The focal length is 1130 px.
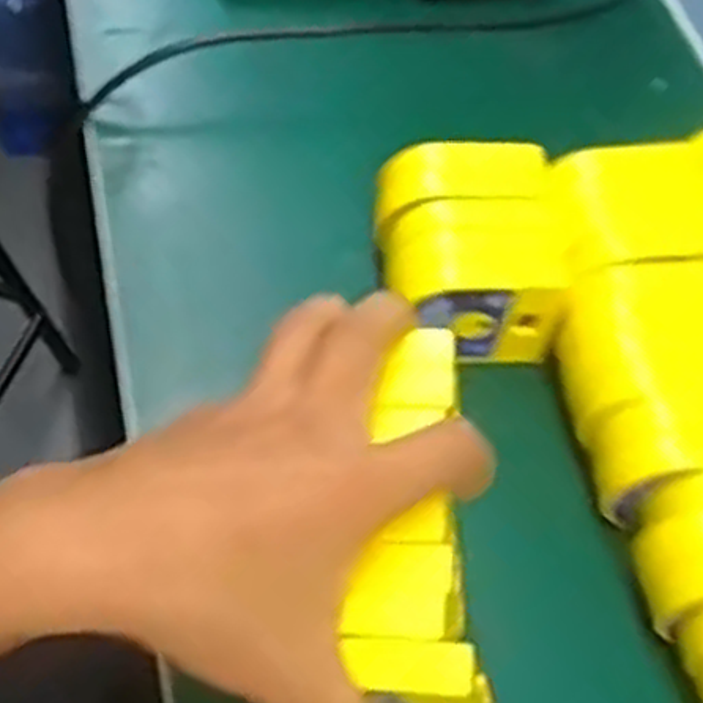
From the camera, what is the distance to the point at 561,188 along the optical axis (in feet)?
1.71

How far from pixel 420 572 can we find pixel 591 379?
0.459 ft

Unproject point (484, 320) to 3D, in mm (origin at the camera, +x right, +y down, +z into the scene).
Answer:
(57, -14, 501)

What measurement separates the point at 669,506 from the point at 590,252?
0.381 feet

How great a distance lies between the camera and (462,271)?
0.50m

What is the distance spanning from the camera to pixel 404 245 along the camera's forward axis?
1.675 ft

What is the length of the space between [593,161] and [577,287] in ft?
0.25

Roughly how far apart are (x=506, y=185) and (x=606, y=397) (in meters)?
0.11

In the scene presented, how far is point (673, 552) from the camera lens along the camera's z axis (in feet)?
1.44

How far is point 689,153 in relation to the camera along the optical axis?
53.8 centimetres

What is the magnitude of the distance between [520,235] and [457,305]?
4.8cm

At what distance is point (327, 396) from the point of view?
0.39m

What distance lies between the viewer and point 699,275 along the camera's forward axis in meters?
0.49

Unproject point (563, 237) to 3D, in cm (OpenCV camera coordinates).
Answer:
(9.2, -5.1, 50.5)

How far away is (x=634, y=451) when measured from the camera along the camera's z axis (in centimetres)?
46.0

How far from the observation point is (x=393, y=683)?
366mm

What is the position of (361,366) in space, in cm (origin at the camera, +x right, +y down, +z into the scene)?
(0.3, 0.5, 39.5)
